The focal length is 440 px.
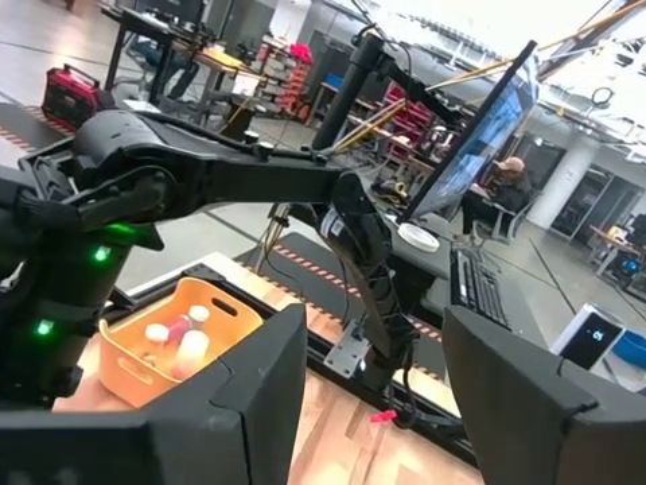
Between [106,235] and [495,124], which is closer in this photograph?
[106,235]

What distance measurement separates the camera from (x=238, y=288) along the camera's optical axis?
81.6 cm

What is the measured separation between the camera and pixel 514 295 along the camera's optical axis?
1276 millimetres

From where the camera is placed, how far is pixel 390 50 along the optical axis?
998 millimetres

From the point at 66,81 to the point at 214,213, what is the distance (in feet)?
4.816

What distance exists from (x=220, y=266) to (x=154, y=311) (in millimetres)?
284

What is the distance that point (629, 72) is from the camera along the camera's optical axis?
444.6cm

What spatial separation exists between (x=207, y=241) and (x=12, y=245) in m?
2.588

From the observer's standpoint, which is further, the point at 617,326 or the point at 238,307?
the point at 617,326

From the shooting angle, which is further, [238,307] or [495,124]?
[495,124]

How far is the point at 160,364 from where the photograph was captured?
589mm

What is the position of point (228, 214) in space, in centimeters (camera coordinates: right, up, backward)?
(-70.7, 20.5, -328.9)

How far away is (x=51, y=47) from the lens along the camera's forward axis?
15.696 ft

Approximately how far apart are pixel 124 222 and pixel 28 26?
6.235m

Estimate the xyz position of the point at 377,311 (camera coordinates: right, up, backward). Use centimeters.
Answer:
(7.2, -9.1, -57.2)

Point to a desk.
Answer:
(520, 293)

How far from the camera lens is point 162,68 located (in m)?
3.992

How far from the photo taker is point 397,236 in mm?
1083
